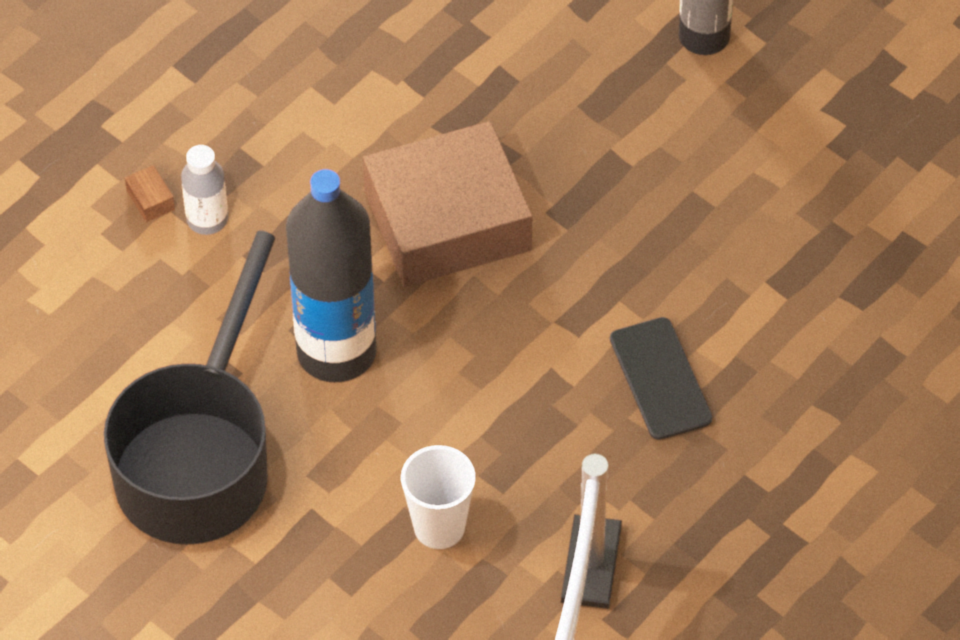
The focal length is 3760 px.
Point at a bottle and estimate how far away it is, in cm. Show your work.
Location: (204, 192)
Edge pixels: (183, 192), (224, 187)
Size in the image = √((224 - 183)² + (192 - 187)²) = 41 px
Physical size ≈ 4.6 cm
Distance from the camera = focal length × physical size / size in the image = 3760 × 4.6 / 41 = 421.9 cm
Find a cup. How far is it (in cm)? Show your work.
Location: (438, 494)
Edge pixels: (438, 446), (438, 548)
Size in the image = 548 - 446 = 102 px
Physical size ≈ 11.2 cm
Distance from the camera = focal length × physical size / size in the image = 3760 × 11.2 / 102 = 412.9 cm
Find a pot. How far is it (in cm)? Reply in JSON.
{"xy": [193, 436], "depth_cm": 404.9}
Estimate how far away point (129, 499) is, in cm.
394.4
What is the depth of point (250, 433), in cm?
404.0
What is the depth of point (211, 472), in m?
4.023
